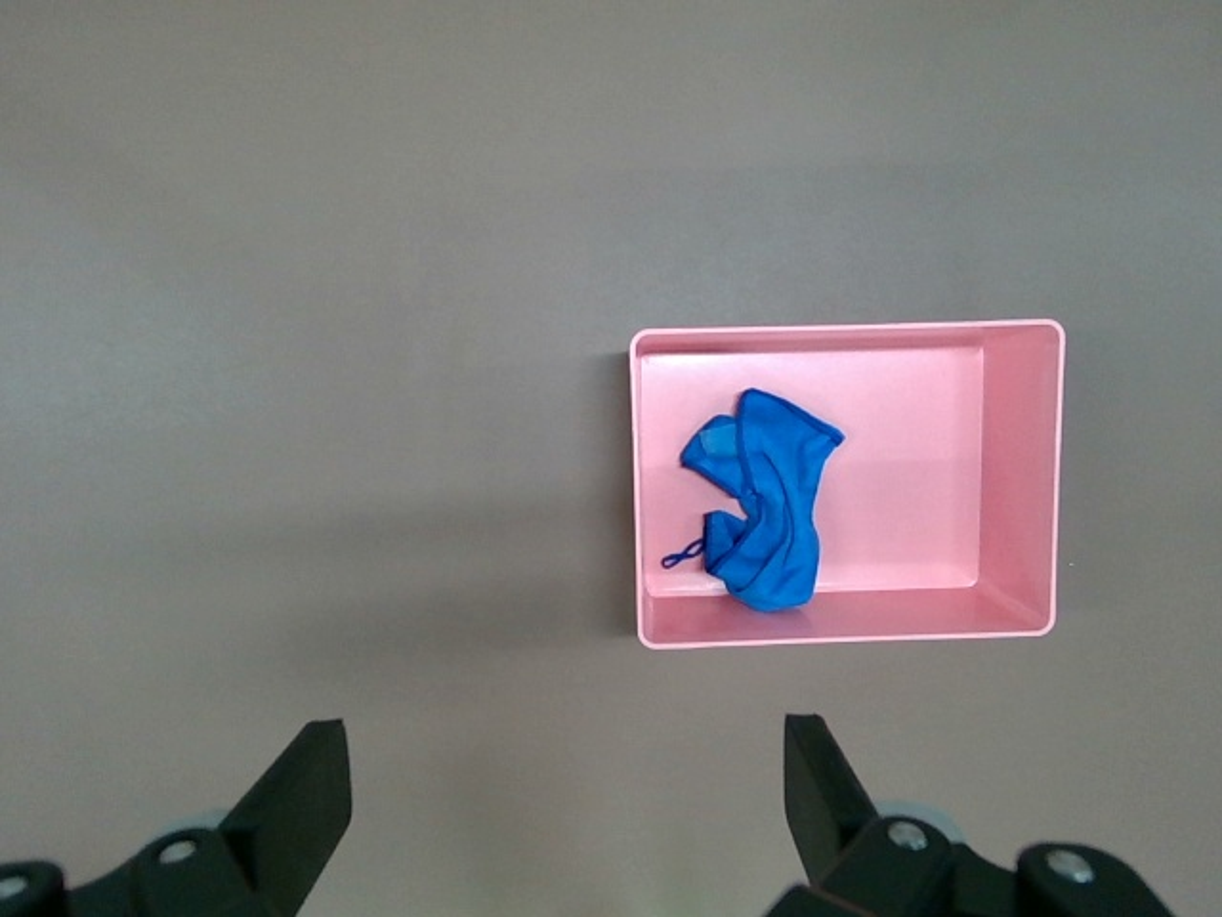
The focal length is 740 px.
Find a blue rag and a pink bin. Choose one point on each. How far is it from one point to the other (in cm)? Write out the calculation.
Blue rag: pixel (766, 453), depth ≈ 62.0 cm
Pink bin: pixel (936, 507), depth ≈ 65.1 cm
Difference across the image ≈ 16.4 cm
Depth difference = 65.1 − 62.0 = 3.1 cm
Straight-line distance = √(difference across the image² + depth difference²) = √(16.4² + 3.1²) = 16.7 cm
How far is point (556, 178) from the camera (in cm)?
62.1
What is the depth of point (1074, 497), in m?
0.652
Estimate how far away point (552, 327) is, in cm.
63.4
